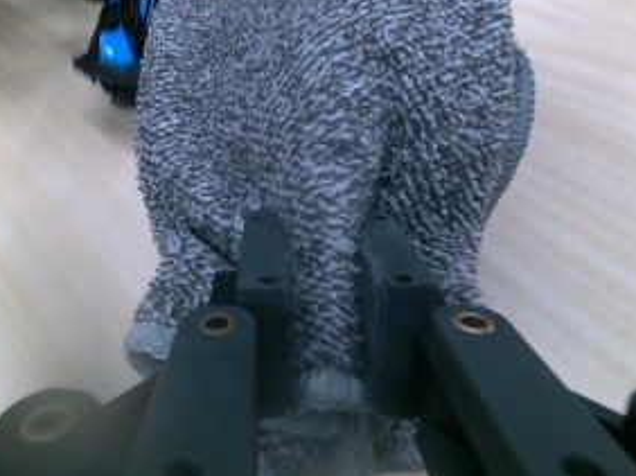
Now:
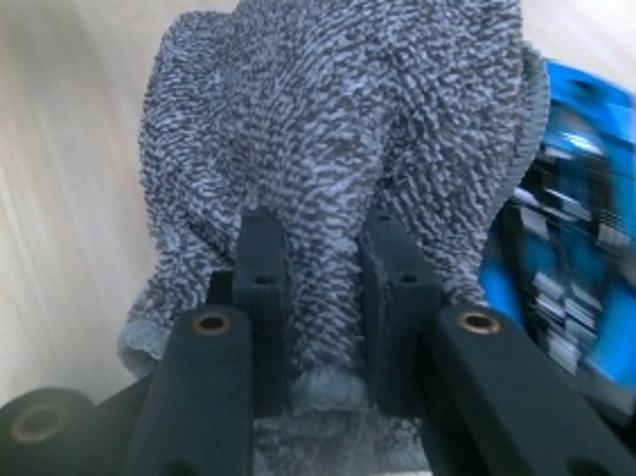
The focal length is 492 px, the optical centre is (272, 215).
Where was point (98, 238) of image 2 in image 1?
out of view
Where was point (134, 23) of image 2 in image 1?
out of view
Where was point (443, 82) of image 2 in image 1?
moved
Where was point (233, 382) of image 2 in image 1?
on the gripper
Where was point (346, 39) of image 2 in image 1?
moved
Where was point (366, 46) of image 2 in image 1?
moved
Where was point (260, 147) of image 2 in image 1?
moved
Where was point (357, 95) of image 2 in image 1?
moved
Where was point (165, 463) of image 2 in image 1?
on the gripper
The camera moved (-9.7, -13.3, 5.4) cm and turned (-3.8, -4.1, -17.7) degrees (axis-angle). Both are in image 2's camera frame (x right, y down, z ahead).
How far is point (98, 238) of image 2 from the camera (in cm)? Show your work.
In image 1: out of view, so can't triangulate
Depth by eye ≈ 20.7 cm
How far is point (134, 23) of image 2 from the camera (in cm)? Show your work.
In image 1: out of view, so can't triangulate
Depth by eye ≈ 26.5 cm
